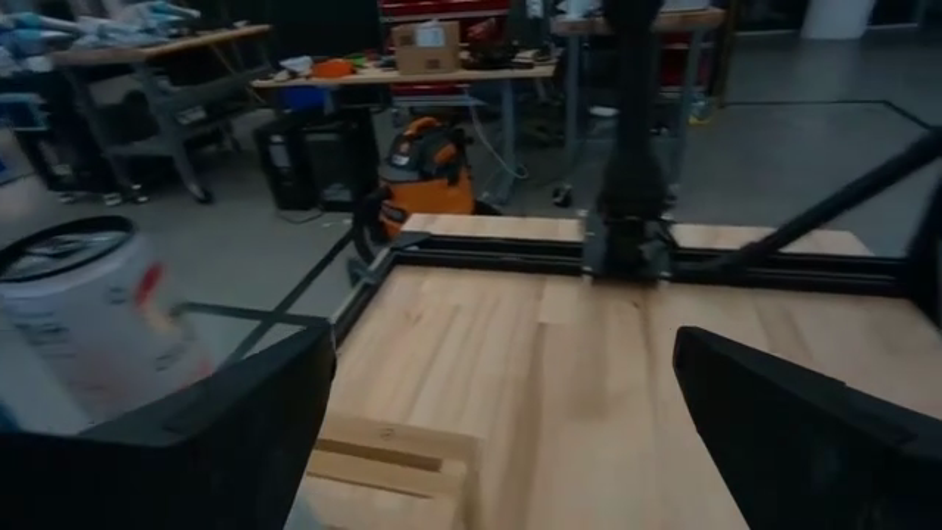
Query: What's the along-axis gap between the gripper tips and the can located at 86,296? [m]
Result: 0.072 m
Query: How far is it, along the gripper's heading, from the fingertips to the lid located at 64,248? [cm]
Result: 9.5 cm
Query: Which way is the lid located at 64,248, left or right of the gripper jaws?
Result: left
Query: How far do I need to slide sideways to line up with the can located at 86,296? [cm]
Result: 16.2 cm to the left
